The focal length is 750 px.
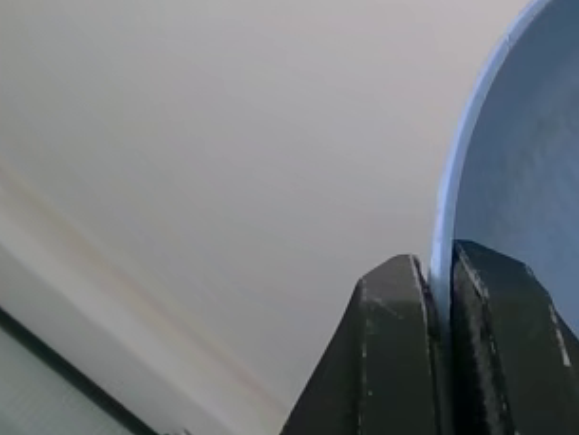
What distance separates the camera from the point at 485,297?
75 mm

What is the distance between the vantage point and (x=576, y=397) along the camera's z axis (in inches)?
2.54

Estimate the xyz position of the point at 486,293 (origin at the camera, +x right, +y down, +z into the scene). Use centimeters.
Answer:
(2.0, 0.8, 7.6)

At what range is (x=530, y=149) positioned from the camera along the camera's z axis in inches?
4.82

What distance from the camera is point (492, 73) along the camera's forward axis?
4.32 inches

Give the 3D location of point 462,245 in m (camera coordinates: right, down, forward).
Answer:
(0.020, 0.003, 0.087)

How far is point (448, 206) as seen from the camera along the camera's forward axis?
0.300 feet

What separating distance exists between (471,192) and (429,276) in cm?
2.8

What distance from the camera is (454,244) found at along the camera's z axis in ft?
0.29

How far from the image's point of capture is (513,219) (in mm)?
120

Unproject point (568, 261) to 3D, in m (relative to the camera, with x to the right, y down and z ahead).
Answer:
(0.048, 0.008, 0.126)

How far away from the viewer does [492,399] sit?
6.8 cm

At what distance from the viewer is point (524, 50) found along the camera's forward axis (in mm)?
118
